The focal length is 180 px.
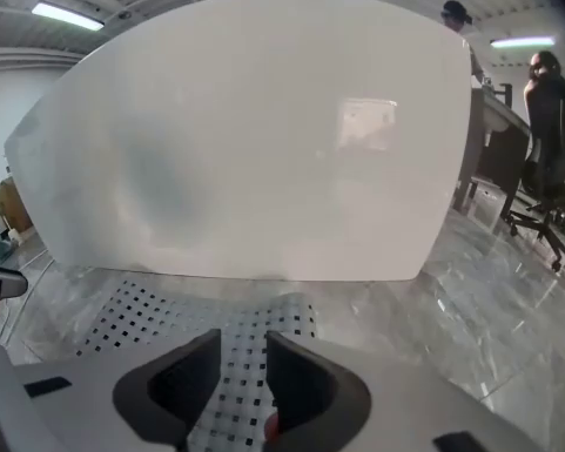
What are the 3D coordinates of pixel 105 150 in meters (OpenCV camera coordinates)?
(-0.356, -0.173, 0.246)

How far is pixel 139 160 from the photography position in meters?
0.27

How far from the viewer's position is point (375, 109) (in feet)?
0.86

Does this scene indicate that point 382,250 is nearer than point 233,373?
No

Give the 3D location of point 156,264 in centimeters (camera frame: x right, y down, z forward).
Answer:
(-32.9, 9.9, 38.6)

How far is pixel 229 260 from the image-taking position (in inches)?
15.05

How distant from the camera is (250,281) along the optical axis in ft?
1.33

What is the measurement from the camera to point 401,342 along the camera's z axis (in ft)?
0.92

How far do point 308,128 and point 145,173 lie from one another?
0.31m

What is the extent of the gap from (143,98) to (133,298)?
41.1 centimetres

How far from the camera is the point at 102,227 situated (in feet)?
1.07

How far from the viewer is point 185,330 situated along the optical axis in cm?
27.4

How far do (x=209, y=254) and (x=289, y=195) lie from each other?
0.22 metres

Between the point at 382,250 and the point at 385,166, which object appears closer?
the point at 385,166

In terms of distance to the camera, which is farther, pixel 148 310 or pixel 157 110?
pixel 148 310

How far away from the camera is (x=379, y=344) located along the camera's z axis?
279 mm

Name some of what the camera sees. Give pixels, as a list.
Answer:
- mat (234, 411)

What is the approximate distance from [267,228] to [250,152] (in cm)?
14.6
